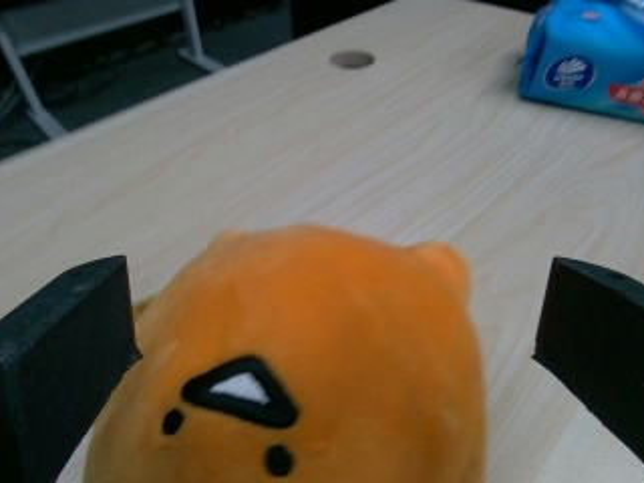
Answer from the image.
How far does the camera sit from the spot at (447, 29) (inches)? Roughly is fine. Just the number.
21

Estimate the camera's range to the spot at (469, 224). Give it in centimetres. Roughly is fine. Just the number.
29

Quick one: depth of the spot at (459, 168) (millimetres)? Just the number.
338

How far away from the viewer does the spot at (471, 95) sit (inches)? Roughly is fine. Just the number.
16

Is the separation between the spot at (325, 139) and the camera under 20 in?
Yep.

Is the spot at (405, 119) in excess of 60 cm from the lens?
Nope.

